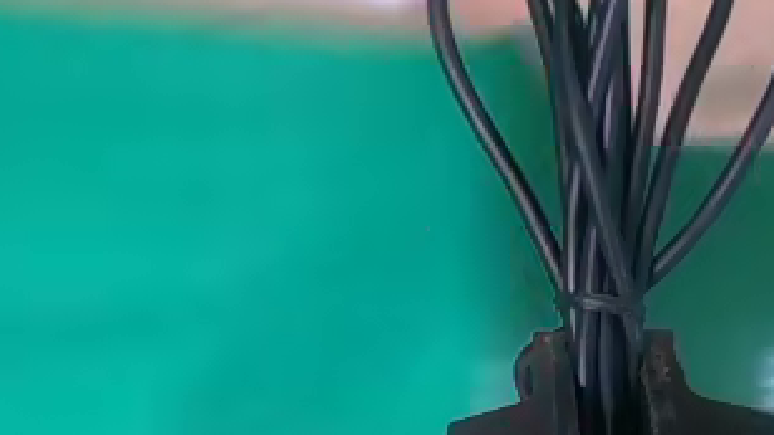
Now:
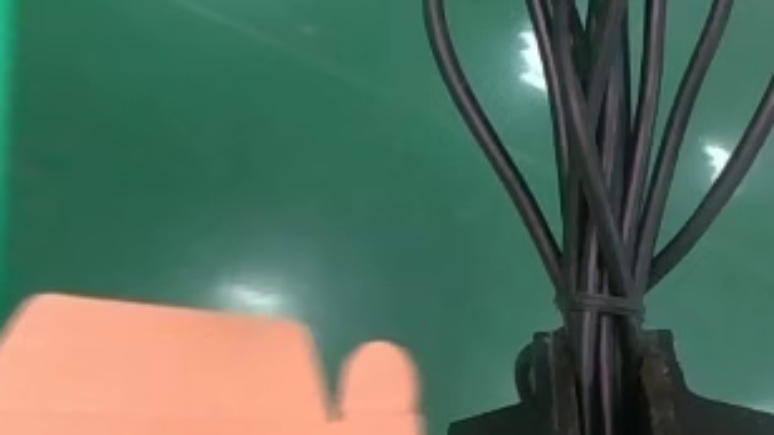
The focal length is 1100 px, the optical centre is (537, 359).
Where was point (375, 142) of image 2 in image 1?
out of view
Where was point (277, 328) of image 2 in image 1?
out of view
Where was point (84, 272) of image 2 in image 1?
out of view
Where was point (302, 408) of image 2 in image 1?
out of view
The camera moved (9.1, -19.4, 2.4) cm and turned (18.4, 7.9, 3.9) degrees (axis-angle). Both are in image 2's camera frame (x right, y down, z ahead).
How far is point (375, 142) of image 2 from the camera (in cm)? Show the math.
Match in image 1: out of view, so can't triangulate
Depth by eye ≈ 71.1 cm
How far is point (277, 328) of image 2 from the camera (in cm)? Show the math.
Match in image 1: out of view, so can't triangulate
Depth by eye ≈ 51.4 cm
